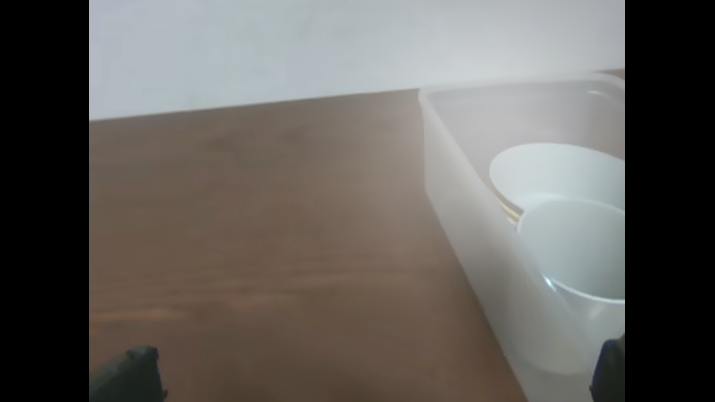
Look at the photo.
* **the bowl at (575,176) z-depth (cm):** 36.7
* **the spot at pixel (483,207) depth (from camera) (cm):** 25.7
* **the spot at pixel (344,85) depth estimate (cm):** 60.4
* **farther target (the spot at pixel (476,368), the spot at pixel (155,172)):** spot at pixel (155,172)
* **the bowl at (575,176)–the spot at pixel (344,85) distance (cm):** 33.4
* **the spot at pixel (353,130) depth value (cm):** 53.3
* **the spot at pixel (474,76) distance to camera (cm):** 63.0
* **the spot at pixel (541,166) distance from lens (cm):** 37.0
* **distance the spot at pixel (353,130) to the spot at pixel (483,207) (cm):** 29.9
